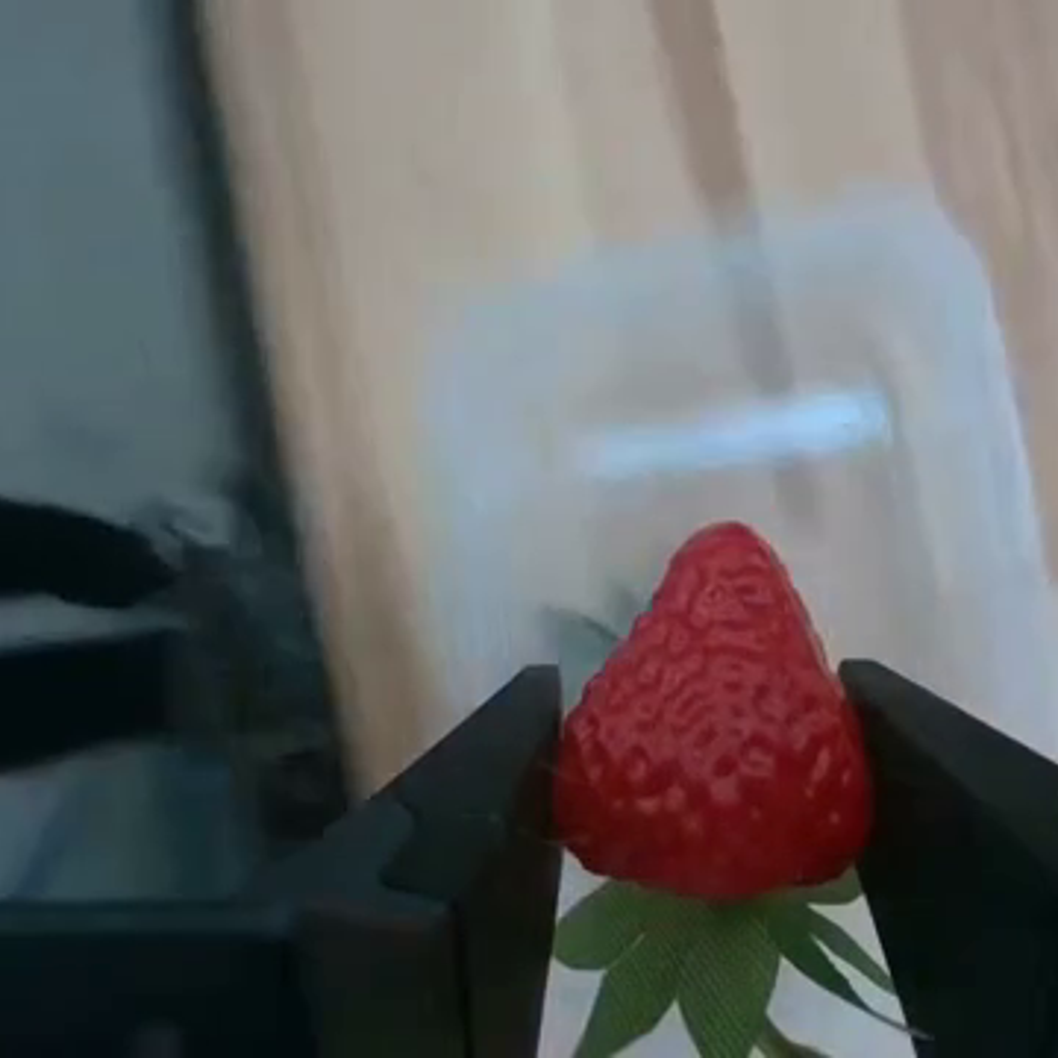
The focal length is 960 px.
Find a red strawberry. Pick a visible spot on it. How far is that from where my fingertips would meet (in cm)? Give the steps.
Where the fingertips would meet: pixel (698, 698), depth ~ 10.9 cm
Red strawberry: pixel (712, 803), depth ~ 8.0 cm
Ahead = object depth - fingertip depth = 8.0 - 10.9 = -2.9 cm
Right of the fingertips ~ -0.2 cm
Down from the fingertips ~ 0.4 cm
Straight-line distance = sqrt(ahead**2 + right**2 + down**2) = sqrt((-2.9)**2 + (-0.2)**2 + 0.4**2) = 2.9 cm
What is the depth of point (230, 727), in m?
0.229
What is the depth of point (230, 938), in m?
0.035
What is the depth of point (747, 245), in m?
0.242
